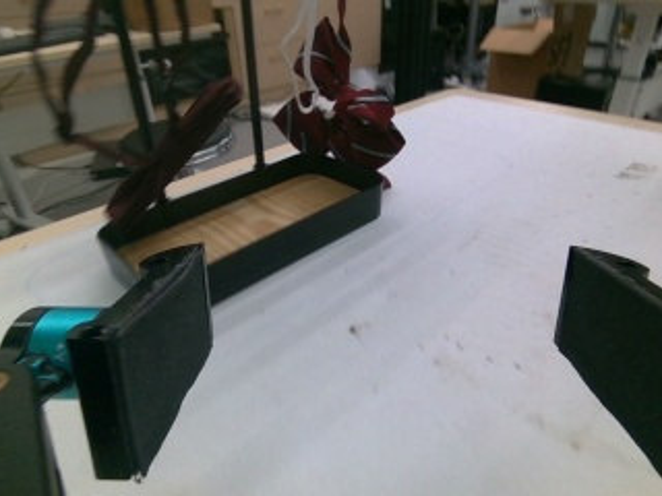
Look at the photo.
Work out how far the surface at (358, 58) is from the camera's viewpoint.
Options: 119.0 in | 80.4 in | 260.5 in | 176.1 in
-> 119.0 in
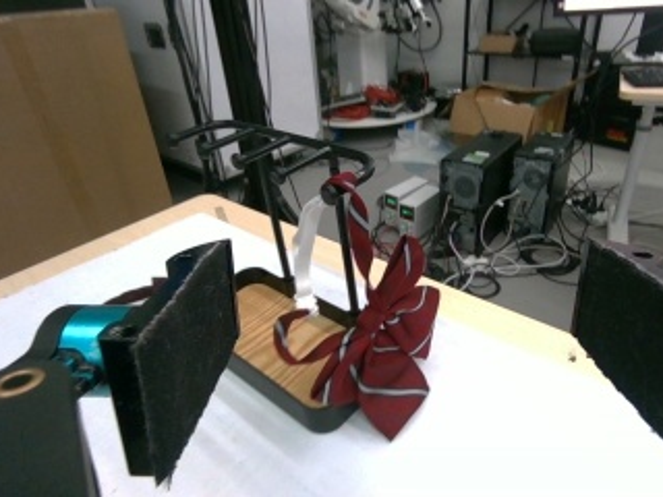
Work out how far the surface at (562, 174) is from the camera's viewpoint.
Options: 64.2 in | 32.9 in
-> 64.2 in
